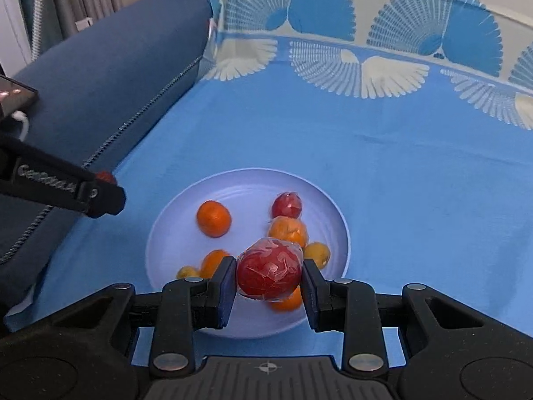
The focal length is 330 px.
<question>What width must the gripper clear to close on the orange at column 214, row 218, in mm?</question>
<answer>roughly 38 mm</answer>
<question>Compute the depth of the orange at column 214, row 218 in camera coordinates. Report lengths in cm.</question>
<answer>roughly 32.5 cm</answer>
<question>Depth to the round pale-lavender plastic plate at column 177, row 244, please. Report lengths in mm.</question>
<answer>roughly 331 mm</answer>
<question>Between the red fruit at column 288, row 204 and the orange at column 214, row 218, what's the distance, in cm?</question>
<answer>roughly 7.6 cm</answer>
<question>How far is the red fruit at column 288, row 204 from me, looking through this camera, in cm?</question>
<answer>roughly 33.9 cm</answer>
